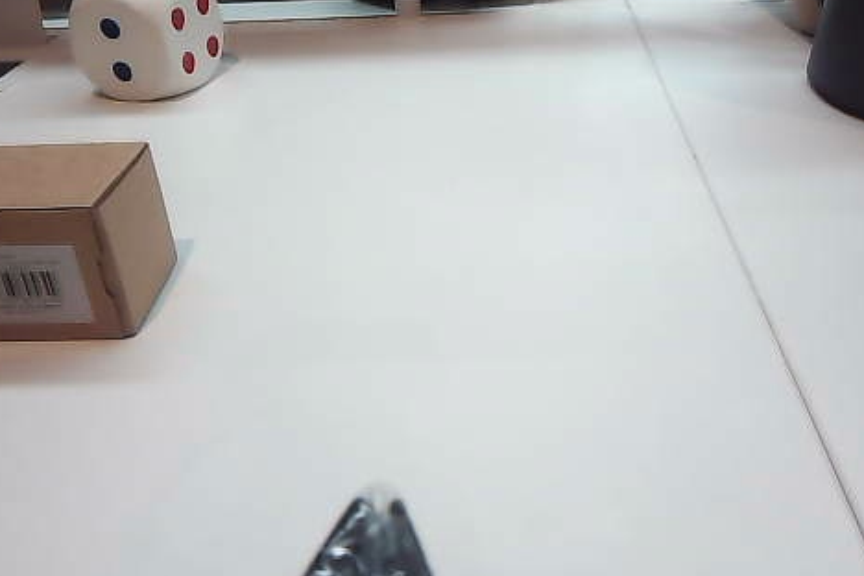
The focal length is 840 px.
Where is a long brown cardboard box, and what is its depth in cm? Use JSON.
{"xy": [4, 239], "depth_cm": 35.3}
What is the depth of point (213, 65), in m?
0.648
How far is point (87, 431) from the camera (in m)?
0.325
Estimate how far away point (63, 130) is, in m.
0.581
